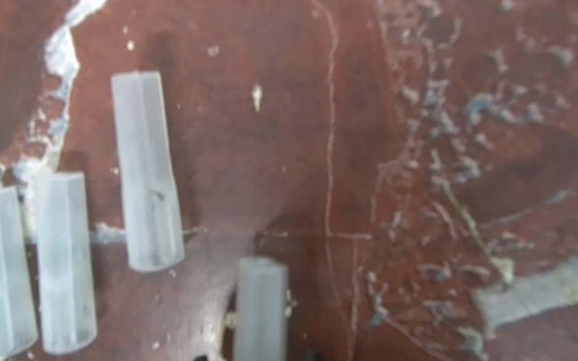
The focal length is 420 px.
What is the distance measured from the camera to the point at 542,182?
0.083 metres

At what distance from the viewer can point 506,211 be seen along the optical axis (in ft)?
0.281

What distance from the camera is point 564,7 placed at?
0.247 feet

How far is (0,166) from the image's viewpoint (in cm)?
10.8

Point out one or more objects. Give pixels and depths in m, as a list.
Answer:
- protective caps [63,261]: 0.100 m

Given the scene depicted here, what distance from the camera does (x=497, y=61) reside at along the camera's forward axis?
0.079 meters

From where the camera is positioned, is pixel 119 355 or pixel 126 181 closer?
pixel 126 181

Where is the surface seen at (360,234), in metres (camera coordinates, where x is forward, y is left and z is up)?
(0.093, -0.015, -0.010)

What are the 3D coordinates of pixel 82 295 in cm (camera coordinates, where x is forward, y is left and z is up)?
(10.3, 5.2, -2.6)

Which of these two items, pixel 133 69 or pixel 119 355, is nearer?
pixel 133 69

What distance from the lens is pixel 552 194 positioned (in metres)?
0.083

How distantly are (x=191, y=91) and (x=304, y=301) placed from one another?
52 millimetres

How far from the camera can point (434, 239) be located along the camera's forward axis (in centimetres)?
9.0

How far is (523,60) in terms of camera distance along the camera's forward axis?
3.09 inches

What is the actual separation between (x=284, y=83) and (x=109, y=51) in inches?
1.69

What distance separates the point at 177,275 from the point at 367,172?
0.052 m

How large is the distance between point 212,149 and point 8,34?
0.060 meters
